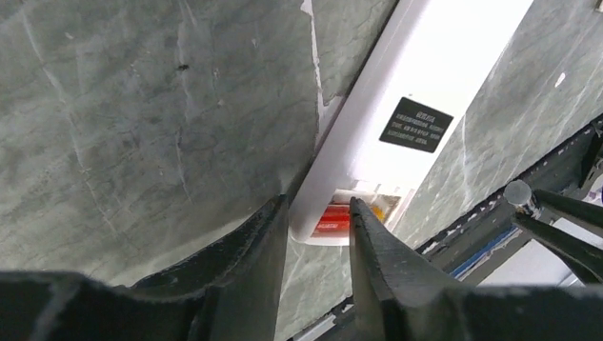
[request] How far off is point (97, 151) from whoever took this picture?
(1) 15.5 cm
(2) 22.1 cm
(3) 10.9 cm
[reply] (3) 10.9 cm
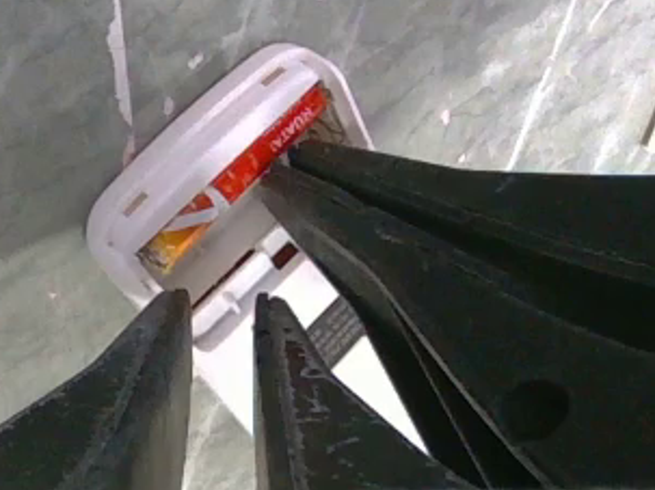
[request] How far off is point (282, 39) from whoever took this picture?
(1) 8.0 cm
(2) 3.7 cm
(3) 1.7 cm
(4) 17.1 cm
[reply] (4) 17.1 cm
